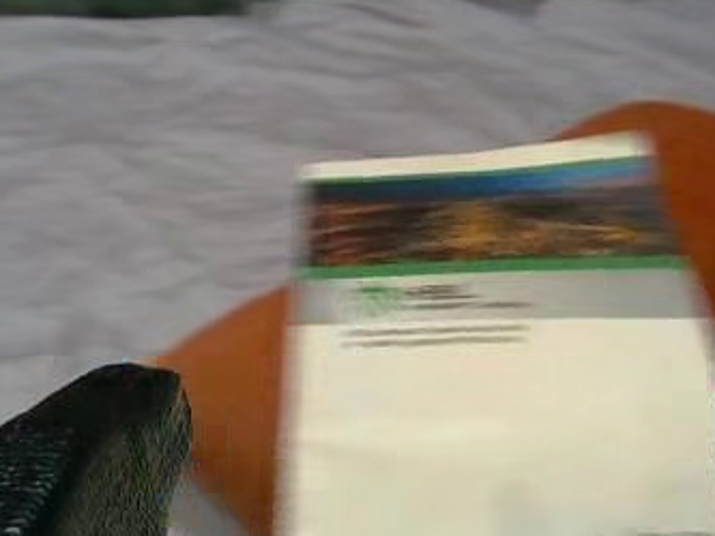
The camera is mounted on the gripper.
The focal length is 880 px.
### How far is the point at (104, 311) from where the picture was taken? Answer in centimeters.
60.7 cm.

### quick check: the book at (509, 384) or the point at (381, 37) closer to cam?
The book at (509, 384).

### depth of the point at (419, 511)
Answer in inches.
13.3 in.

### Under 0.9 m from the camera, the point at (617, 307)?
Yes.

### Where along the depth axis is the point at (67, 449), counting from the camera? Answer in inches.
2.9 in.

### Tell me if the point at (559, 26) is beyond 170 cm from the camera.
No.

